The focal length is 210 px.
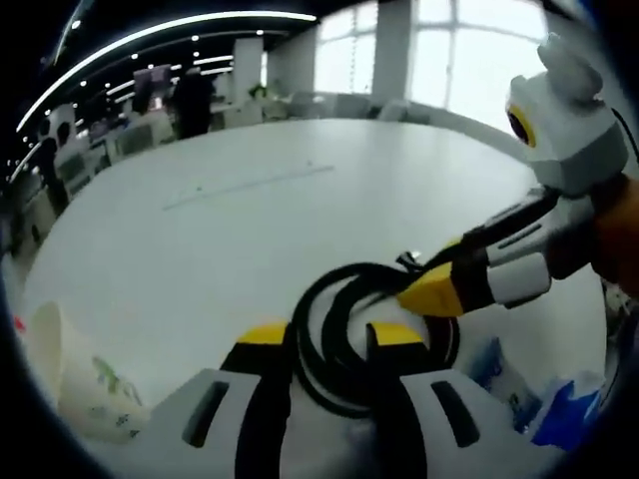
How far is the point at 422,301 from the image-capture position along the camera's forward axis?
4.62 inches

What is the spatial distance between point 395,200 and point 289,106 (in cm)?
287.6

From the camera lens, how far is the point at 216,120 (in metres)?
2.273

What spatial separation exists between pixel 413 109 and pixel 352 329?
9.136 feet

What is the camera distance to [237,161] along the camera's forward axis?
0.383 m

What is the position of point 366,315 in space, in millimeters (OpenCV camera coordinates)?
(27, 57, 139)

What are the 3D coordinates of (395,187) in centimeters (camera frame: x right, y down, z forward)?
(10.6, -7.3, 31.2)

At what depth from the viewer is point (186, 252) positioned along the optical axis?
0.174 metres

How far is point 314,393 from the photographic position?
3.68 inches

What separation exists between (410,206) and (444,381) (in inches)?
9.56

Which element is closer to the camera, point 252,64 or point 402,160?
point 402,160

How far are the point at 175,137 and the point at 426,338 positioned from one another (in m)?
2.832

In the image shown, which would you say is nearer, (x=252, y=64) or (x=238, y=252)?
(x=238, y=252)

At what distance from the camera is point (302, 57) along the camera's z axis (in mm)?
3519

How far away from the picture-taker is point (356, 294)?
0.145m

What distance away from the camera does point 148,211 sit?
0.755 feet

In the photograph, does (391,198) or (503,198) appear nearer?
(391,198)
